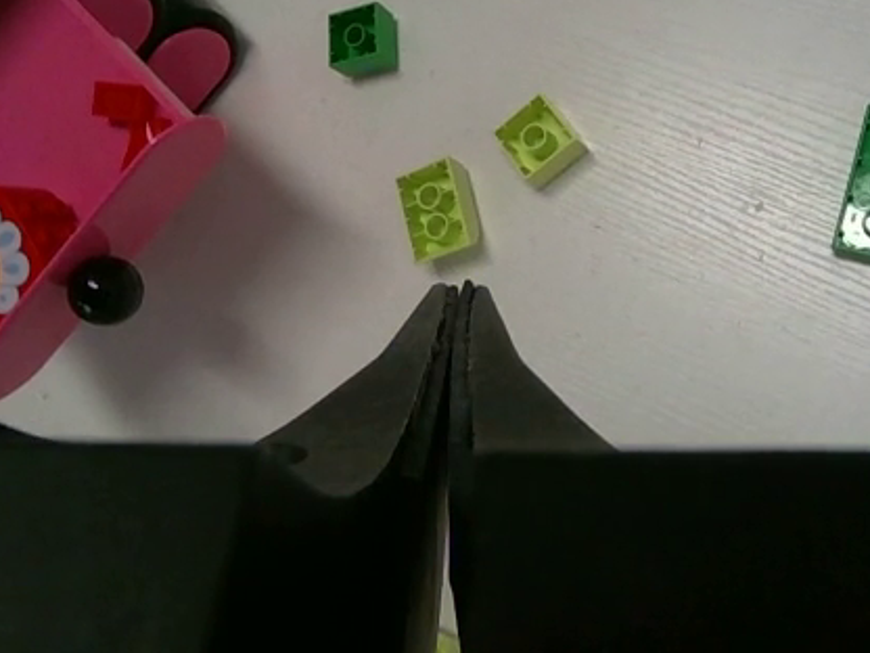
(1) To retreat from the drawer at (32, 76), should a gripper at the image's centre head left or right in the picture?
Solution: right
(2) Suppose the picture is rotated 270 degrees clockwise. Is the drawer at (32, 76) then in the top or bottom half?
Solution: bottom
